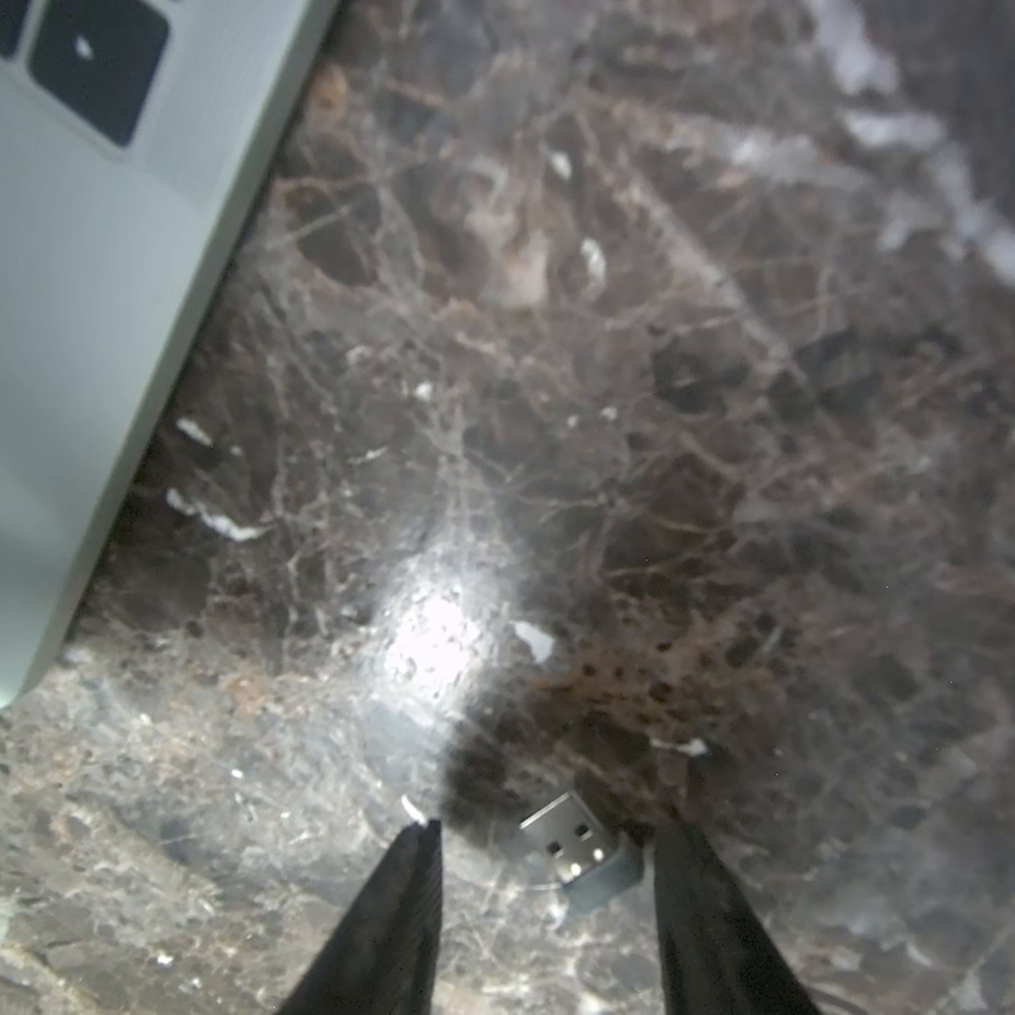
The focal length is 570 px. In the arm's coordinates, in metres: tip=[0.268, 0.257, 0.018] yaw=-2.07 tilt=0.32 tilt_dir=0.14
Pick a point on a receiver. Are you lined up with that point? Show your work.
Receiver: at (572, 847)
Spot straight below the gripper: (550, 823)
Error right in the picture ≈ 0.003 m
Error up in the picture ≈ -0.004 m
Picture right, in the arm's axes = (cos(yaw), sin(yaw)) = (cos(-2.07), sin(-2.07)) = (-0.479, -0.878)
Picture up, in the arm's axes = (-sin(yaw), cos(yaw)) = (0.878, -0.479)
Move = error right × picture right + error up × picture up = 0.003 × (-0.479, -0.878) + (-0.004) × (0.878, -0.479) = (-0.005, -0.001) m
New position = tip + move = (0.268, 0.257) + (-0.005, -0.001) = (0.263, 0.256) m
Distance to move = √((-0.005)² + (-0.001)²) = 0.005 m
Lined up (within 0.02 m)? 0.005 < 0.02, so yes
